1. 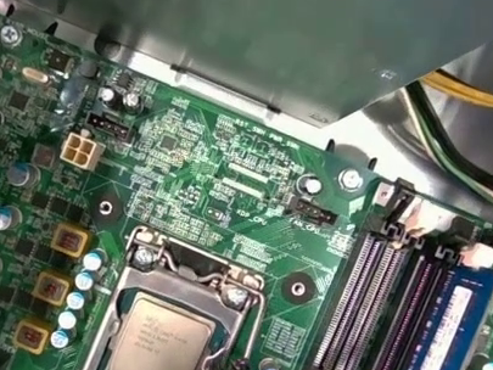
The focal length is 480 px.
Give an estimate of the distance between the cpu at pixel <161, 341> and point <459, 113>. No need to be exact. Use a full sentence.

The vector from the cpu at pixel <161, 341> to point <459, 113> has a length of 142 millimeters.

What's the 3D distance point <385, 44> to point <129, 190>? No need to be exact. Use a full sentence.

The real-world distance between point <385, 44> and point <129, 190> is approximately 105 millimeters.

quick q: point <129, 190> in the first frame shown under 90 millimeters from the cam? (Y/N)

N

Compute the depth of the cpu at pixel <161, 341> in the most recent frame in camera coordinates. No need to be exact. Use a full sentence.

The distance between the camera and the cpu at pixel <161, 341> in the most recent frame comes out to 166 millimeters.

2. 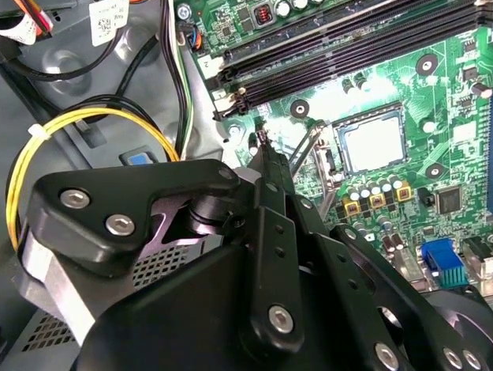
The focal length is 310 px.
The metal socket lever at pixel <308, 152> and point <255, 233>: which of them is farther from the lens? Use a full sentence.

In terms of distance to the camera, between the metal socket lever at pixel <308, 152> and point <255, 233> the larger belongs to the metal socket lever at pixel <308, 152>.

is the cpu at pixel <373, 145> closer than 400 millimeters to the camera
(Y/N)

Y

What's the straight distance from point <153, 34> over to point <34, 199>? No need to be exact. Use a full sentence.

The actual distance between point <153, 34> and point <34, 199> is close to 148 millimeters.

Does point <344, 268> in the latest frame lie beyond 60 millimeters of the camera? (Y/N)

Y

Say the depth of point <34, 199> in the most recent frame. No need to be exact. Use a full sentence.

The distance from the camera to point <34, 199> in the most recent frame is 69 millimeters.

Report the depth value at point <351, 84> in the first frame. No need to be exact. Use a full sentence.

The picture puts point <351, 84> in the first frame at a depth of 128 millimeters.

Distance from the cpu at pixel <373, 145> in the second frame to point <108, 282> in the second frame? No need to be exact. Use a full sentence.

The 3D distance between point <108, 282> in the second frame and the cpu at pixel <373, 145> in the second frame comes to 179 millimeters.

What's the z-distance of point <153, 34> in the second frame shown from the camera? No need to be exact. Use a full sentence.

The range from the camera to point <153, 34> in the second frame shown is 184 millimeters.

